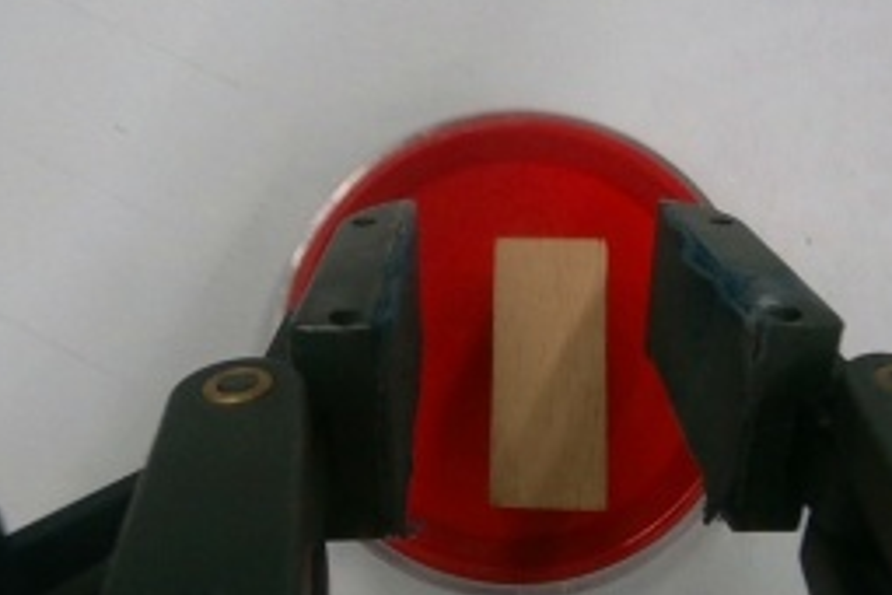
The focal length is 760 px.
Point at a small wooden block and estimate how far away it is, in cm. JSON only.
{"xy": [550, 372], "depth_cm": 9.0}
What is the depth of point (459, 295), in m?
0.126
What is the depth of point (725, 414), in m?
0.081
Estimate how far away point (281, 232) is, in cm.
14.3
